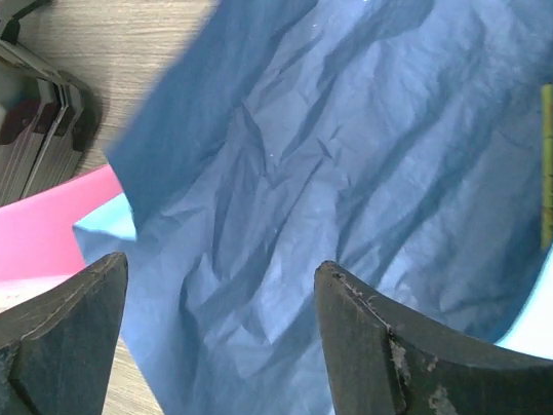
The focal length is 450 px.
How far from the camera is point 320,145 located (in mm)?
278

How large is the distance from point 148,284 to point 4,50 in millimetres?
218

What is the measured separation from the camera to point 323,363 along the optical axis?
0.304 m

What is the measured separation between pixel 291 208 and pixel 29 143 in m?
0.190

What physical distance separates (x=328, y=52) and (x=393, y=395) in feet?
0.754

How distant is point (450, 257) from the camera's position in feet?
0.921

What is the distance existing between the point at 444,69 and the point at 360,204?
0.307ft

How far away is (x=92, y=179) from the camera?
25.4cm

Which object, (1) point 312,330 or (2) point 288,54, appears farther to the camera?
(1) point 312,330

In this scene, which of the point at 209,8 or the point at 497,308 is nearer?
the point at 497,308

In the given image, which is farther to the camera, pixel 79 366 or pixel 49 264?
pixel 49 264

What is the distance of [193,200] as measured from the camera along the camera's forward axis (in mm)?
256

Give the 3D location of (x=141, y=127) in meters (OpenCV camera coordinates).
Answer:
(-0.073, -0.043, 0.233)

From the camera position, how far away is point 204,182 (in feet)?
0.854

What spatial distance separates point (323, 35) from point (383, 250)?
0.135 meters

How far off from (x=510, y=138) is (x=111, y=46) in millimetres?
296

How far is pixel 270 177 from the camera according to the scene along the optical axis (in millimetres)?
277

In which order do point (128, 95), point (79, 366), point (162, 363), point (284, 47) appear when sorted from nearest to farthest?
point (79, 366) < point (162, 363) < point (284, 47) < point (128, 95)

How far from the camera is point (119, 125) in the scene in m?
0.354

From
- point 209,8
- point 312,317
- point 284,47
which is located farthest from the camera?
point 209,8

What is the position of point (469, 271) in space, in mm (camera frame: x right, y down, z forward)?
(115, 39, 279)

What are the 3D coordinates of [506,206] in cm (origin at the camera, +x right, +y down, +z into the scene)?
(13.3, 0.0, 27.4)

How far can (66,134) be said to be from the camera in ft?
1.062
